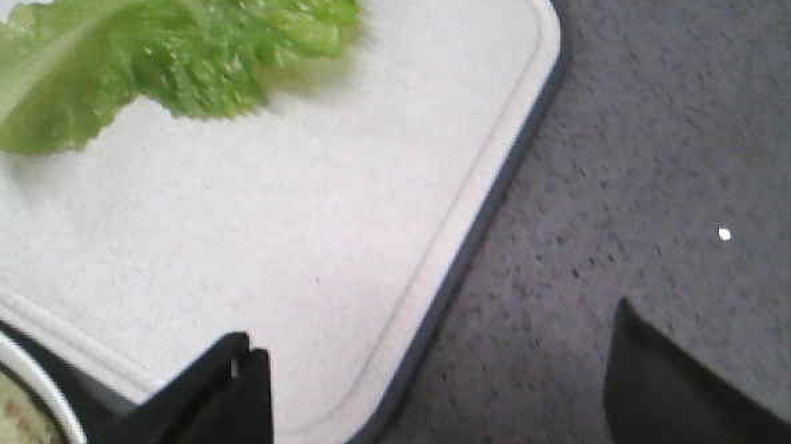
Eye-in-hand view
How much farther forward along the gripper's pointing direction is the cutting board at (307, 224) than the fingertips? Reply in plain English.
Something like 125 mm.
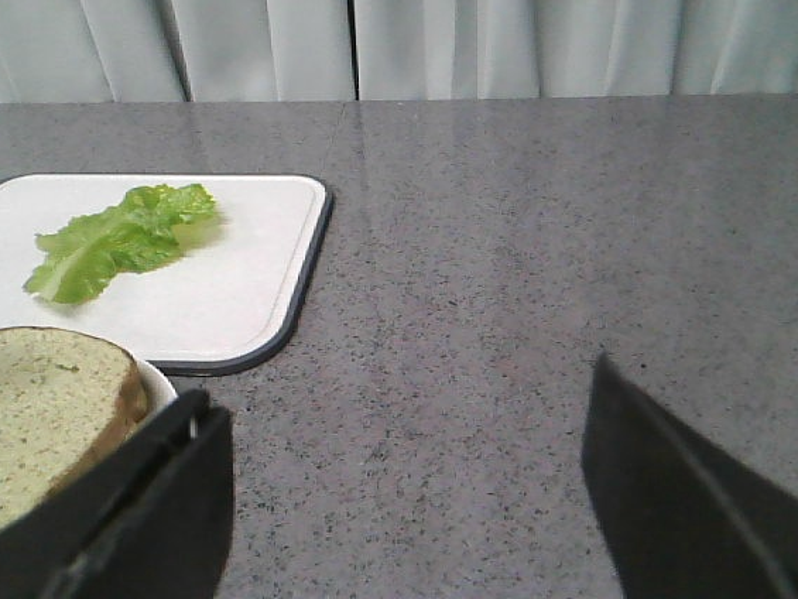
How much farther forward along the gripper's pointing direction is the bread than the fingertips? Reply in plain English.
Something like 204 mm.
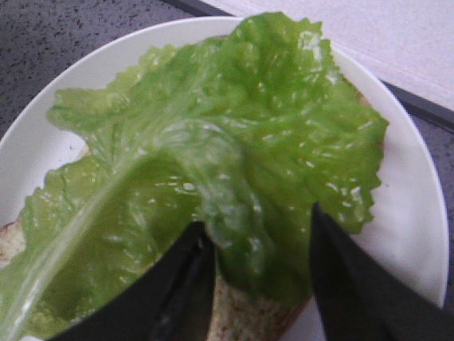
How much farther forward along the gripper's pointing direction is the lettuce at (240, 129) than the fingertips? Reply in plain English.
Something like 20 mm.
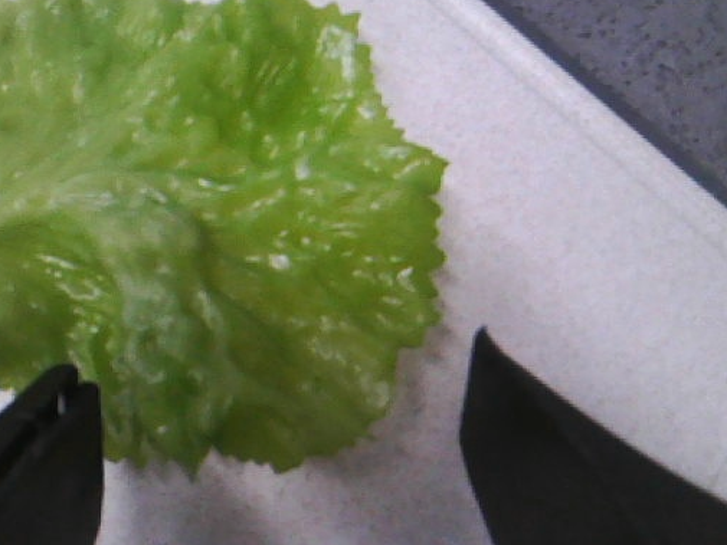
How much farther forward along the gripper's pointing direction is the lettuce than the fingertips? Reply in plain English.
Something like 33 mm.
